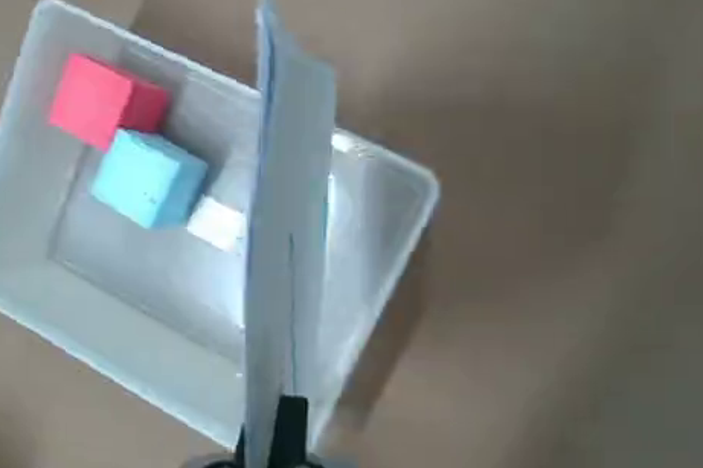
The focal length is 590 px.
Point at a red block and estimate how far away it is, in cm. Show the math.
Location: (101, 98)
Edges: (59, 88), (156, 129)
Apparent span = √((156 - 59)² + (129 - 88)²) = 105 px
Physical span ≈ 8.3 cm
Depth = focal length · physical span / apparent span = 590 · 8.3 / 105 = 46.6 cm
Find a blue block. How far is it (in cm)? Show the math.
Location: (148, 177)
Edges: (103, 157), (195, 203)
Apparent span = √((195 - 103)² + (203 - 157)²) = 103 px
Physical span ≈ 8.3 cm
Depth = focal length · physical span / apparent span = 590 · 8.3 / 103 = 47.5 cm
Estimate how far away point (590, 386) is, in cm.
45.8
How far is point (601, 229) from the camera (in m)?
0.445
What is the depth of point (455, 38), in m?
0.459
